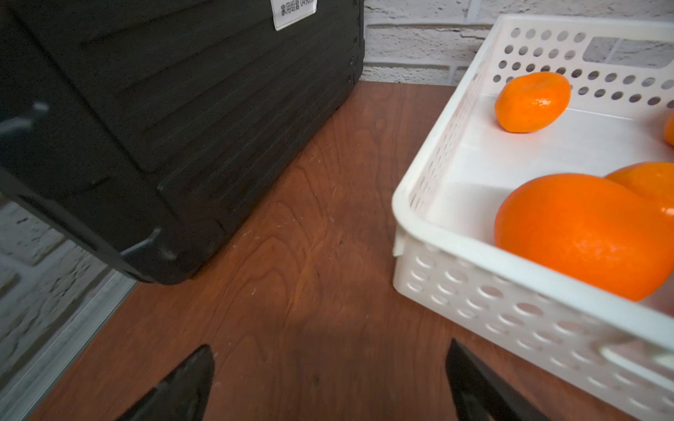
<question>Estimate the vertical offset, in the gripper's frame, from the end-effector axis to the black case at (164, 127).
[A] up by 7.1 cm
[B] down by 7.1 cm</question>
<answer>[A]</answer>
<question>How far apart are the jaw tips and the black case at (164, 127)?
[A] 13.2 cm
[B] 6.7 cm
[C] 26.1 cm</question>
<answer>[A]</answer>
